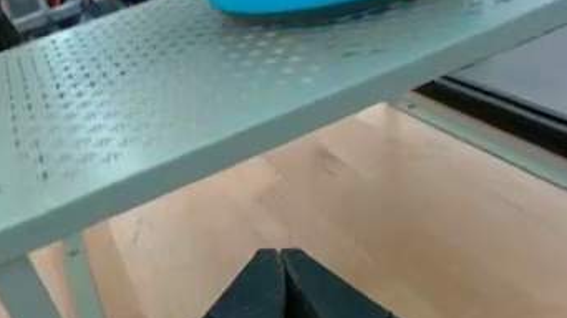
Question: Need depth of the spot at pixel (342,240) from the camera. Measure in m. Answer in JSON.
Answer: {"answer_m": 0.36}

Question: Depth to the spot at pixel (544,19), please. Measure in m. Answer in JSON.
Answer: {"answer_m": 0.23}

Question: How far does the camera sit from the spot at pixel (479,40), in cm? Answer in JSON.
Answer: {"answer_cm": 22}

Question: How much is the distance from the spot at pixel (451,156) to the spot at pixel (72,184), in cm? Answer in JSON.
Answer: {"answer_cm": 31}

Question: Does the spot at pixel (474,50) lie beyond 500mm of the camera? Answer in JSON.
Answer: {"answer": false}

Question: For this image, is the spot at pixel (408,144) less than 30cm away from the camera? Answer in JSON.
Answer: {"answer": false}

